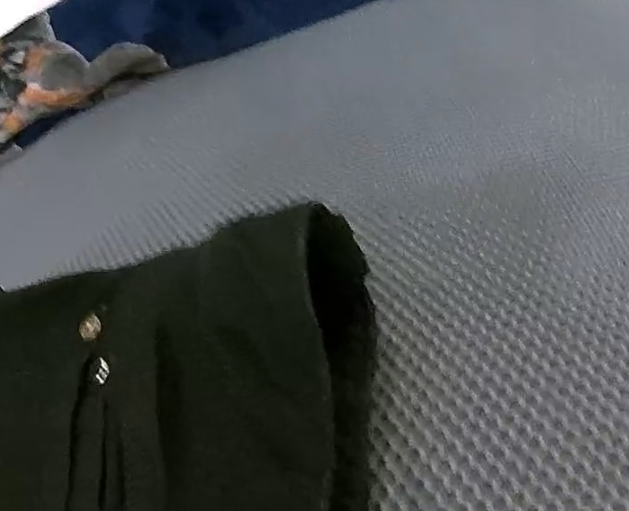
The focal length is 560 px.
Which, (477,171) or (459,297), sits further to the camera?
(477,171)

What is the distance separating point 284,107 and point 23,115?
33.0cm

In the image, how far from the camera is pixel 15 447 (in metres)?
0.175

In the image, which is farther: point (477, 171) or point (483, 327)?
point (477, 171)

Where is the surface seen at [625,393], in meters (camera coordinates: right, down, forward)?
(0.107, 0.041, 0.163)

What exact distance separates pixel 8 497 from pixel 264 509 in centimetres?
10.6

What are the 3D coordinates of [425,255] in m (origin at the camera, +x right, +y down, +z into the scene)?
(0.047, -0.001, 0.237)

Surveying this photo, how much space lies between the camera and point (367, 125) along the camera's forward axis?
1.084 feet

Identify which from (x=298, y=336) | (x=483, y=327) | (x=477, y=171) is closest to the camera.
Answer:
(x=298, y=336)

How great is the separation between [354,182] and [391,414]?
141 mm

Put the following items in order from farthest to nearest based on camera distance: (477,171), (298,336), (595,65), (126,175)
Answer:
(126,175) → (595,65) → (477,171) → (298,336)

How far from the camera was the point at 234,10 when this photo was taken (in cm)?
48.8

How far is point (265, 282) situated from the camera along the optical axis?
6.21 inches

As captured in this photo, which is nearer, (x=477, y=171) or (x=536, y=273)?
(x=536, y=273)

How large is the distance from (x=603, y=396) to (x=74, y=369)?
190 mm

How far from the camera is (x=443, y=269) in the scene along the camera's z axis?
0.229m

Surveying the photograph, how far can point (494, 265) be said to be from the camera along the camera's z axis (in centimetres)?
22.1

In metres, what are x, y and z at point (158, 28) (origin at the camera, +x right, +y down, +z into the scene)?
(-0.142, -0.227, 0.492)

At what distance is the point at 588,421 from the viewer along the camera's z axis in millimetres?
161

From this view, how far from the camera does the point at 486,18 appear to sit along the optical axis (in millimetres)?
403

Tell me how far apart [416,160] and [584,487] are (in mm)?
189

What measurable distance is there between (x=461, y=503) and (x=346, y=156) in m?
0.207

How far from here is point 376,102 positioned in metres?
0.349
